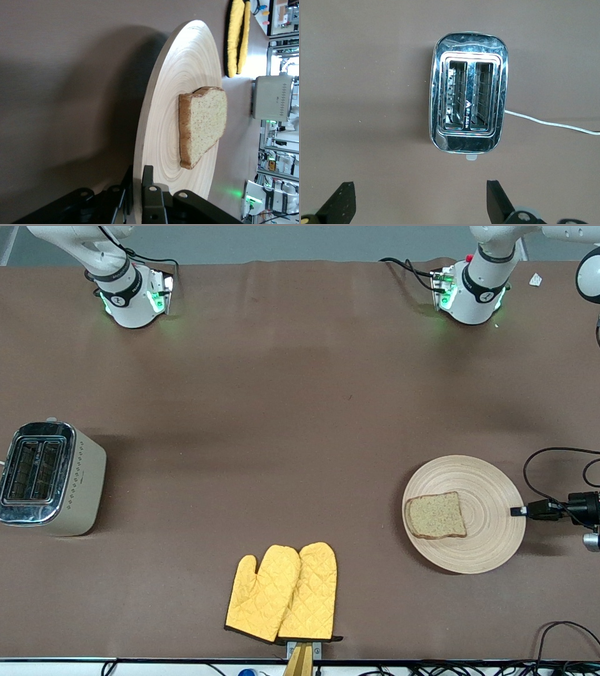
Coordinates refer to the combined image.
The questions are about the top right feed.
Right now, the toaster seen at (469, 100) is 30.5 cm from the gripper tips.
